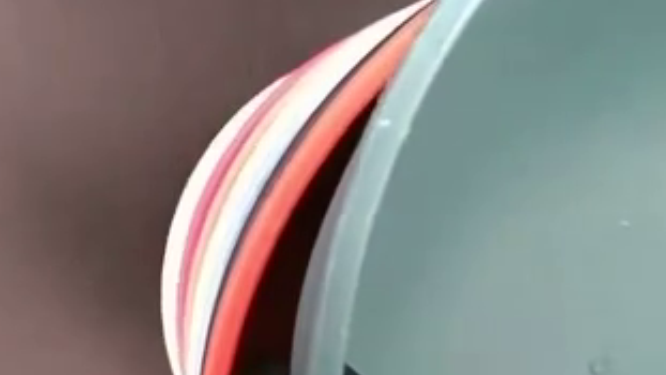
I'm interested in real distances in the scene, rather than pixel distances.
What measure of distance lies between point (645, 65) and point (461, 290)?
0.048 metres

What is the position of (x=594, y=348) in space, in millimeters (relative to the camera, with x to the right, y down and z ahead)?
(49, 31, 138)

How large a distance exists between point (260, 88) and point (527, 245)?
0.147 metres

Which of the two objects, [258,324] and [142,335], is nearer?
[258,324]

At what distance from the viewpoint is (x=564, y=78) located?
121mm

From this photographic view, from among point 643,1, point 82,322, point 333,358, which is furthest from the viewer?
point 82,322

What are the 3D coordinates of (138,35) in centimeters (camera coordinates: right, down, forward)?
(-6.8, -5.2, 23.9)

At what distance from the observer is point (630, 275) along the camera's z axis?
5.45 inches

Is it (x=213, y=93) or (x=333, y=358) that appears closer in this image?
(x=333, y=358)

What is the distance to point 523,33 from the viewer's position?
113 millimetres

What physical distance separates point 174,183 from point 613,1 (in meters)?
0.165

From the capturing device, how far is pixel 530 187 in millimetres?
126

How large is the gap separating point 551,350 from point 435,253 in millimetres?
34

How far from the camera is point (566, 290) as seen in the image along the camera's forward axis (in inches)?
5.28

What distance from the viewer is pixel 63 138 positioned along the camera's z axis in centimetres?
23.3

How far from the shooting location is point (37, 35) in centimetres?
22.8

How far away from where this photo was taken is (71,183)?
0.235 m

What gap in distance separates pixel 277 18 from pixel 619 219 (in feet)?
0.506

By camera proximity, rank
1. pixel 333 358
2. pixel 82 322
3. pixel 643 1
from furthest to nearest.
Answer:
pixel 82 322 → pixel 643 1 → pixel 333 358

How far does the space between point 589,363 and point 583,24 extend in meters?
0.063

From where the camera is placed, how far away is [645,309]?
0.461ft

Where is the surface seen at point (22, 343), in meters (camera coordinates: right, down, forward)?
(-0.112, 0.056, 0.233)
